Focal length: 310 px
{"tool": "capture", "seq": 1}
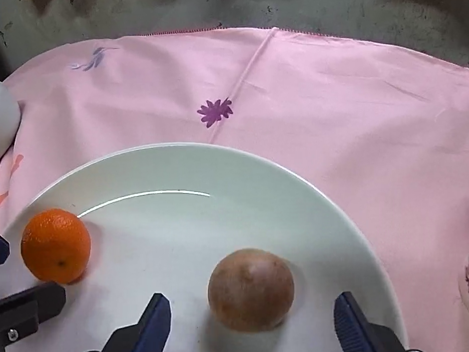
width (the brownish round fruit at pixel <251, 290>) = 0.041 meters
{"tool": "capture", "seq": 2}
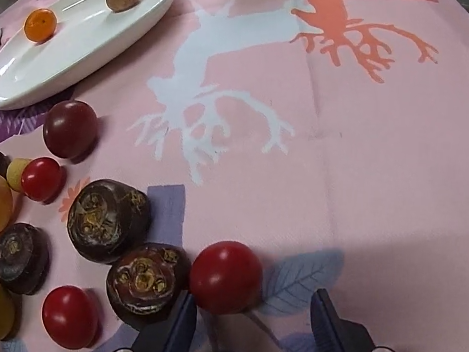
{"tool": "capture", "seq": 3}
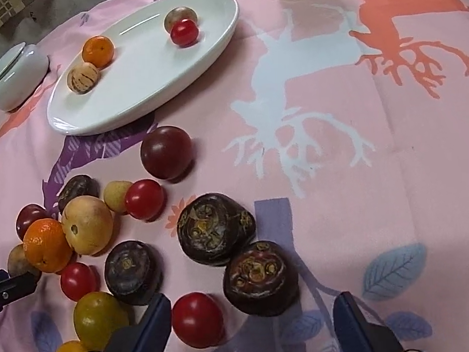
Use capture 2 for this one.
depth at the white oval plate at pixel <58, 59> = 0.248 meters
